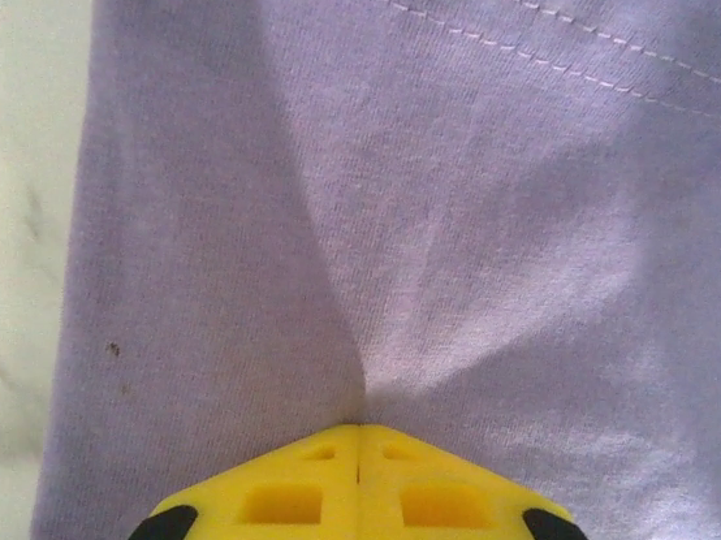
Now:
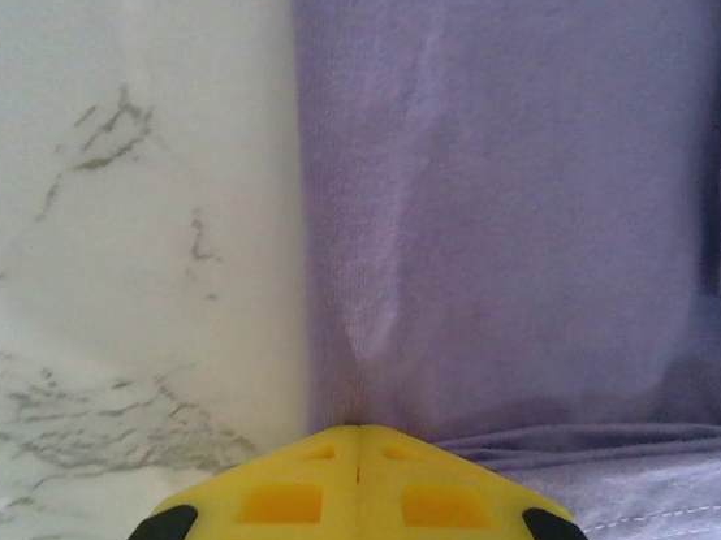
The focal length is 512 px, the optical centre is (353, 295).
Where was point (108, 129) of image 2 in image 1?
out of view
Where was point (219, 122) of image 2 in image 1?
[57, 100]
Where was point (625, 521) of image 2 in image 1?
hidden
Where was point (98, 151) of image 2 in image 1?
out of view
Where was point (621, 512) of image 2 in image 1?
hidden
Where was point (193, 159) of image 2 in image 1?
[29, 136]
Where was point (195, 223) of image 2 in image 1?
[33, 202]
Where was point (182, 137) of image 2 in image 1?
[17, 114]
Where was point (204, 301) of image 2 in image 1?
[45, 283]
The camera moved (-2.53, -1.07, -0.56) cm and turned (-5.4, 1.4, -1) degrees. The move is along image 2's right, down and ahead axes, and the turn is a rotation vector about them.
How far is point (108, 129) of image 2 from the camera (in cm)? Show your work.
Match in image 1: out of view, so can't triangulate
Depth by eye ~ 7.2 cm
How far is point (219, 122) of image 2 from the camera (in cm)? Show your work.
Match in image 1: (57, 100)
Lens distortion: small
Corrected for the turn = (57, 100) rotated by (5.4, -1.4, 1) degrees = (31, 33)
Shift in x = 31 - 219 = -188 px
Pixels from centre = 31 - 353 = -322 px
Depth = (focal length * move right - pixels from centre * move ahead) / shift = (512 * (-2.53) - (-322) * (-0.56)) / (-188) = (-1295.36 - 180.32) / (-188) = -1475.68 / (-188) = 7.8 cm
